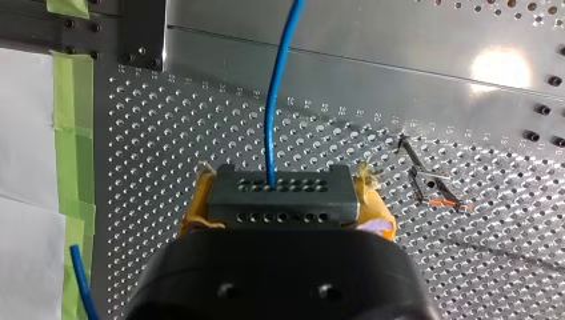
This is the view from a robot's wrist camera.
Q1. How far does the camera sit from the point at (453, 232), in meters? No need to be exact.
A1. 0.51 meters

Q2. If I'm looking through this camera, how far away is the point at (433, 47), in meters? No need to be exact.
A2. 0.44 meters

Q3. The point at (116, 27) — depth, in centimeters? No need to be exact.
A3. 48 centimeters

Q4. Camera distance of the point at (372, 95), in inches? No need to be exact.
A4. 18 inches

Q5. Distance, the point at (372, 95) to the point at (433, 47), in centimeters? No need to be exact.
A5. 8 centimeters

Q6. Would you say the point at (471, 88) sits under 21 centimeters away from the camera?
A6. no

